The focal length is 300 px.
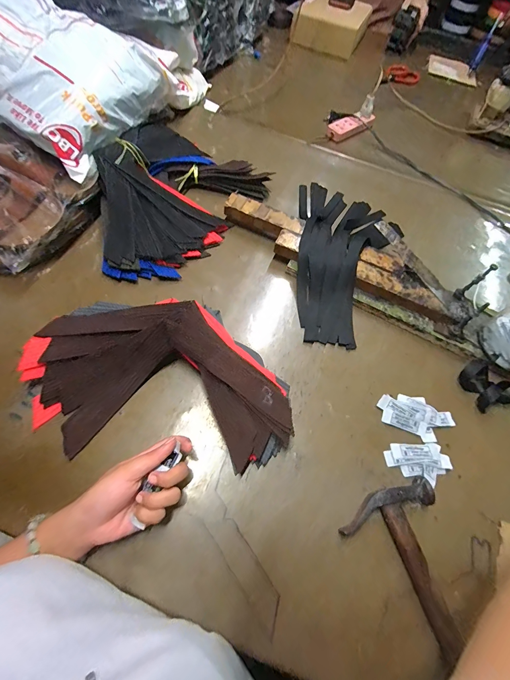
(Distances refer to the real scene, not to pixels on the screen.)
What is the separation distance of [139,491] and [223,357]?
17.6 centimetres

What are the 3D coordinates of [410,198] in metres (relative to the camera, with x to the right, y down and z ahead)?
(0.358, -0.324, 0.699)

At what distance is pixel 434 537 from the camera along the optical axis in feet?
1.208

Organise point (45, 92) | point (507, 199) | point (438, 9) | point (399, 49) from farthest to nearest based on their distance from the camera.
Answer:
1. point (438, 9)
2. point (399, 49)
3. point (507, 199)
4. point (45, 92)

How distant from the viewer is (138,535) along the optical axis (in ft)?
1.118

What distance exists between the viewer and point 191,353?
15.84 inches

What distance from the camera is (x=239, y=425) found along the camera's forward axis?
0.380 metres

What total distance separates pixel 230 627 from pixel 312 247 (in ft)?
1.635

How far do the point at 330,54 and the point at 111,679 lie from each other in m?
1.460

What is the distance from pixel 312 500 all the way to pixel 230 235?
0.439m

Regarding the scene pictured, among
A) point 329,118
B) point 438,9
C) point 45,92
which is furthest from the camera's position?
point 438,9

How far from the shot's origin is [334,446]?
0.404 m

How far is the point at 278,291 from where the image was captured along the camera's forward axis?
1.677ft

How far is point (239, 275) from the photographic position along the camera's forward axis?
20.46 inches

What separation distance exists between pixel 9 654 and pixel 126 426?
22.5cm

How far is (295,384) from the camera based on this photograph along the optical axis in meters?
0.438

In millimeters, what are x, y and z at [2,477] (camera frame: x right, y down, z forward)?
(-297, 161, 357)

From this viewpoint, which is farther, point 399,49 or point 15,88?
point 399,49

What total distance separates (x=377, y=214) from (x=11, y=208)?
649 mm

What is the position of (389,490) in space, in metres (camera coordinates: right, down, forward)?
(0.163, 0.182, 0.368)

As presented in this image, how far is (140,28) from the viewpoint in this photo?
58.5 centimetres

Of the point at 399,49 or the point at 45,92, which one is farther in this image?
the point at 399,49

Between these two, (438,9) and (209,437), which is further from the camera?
(438,9)
